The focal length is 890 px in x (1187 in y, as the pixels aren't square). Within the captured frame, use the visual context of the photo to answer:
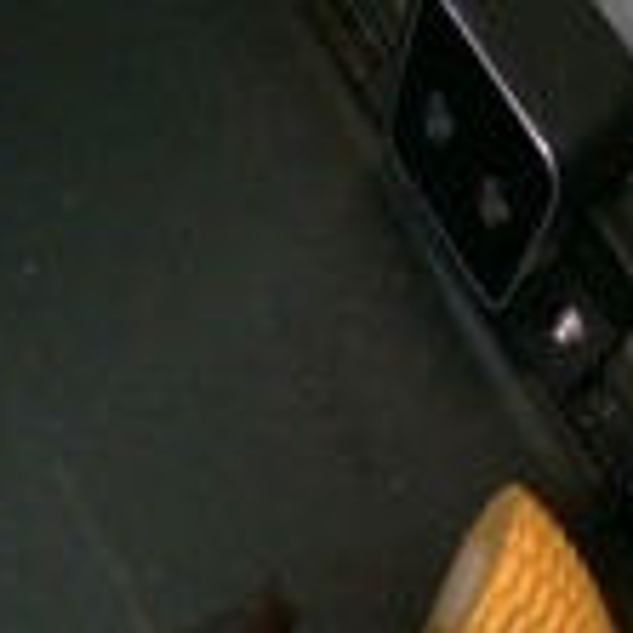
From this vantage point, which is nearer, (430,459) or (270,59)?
(430,459)

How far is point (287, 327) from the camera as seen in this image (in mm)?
212

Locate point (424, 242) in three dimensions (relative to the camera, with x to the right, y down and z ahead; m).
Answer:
(0.026, -0.013, 0.214)

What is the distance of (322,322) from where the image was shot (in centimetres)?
21.2

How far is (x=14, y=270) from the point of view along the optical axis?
0.22m

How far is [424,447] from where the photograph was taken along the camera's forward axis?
0.20 metres

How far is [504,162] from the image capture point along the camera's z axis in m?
0.17

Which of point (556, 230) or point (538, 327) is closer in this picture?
point (556, 230)

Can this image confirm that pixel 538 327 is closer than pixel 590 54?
No

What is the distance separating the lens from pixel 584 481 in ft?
0.65

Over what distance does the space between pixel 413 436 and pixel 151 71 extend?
0.09 meters

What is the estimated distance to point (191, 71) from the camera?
0.23 metres

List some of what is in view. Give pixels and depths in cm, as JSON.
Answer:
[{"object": "black desk", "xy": [99, 413], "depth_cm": 21.1}]

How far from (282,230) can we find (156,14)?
0.177 ft

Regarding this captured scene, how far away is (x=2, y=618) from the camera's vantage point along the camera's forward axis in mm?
201

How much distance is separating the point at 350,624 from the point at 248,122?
0.311 ft

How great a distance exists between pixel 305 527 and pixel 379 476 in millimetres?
19

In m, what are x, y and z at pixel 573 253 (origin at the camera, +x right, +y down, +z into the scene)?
(0.055, -0.010, 0.189)
